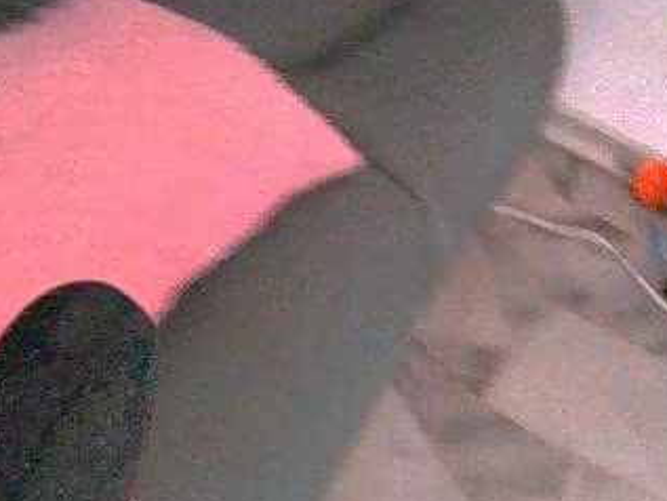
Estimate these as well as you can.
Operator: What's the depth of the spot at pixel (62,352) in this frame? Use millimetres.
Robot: Around 81 millimetres
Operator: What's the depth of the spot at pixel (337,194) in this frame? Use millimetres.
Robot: Around 653 millimetres
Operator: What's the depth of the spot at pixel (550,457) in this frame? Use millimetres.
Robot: Around 1081 millimetres
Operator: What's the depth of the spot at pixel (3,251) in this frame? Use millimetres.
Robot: Around 409 millimetres
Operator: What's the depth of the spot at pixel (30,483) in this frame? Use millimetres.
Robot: Around 65 millimetres
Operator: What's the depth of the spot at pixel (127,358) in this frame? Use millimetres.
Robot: Around 88 millimetres
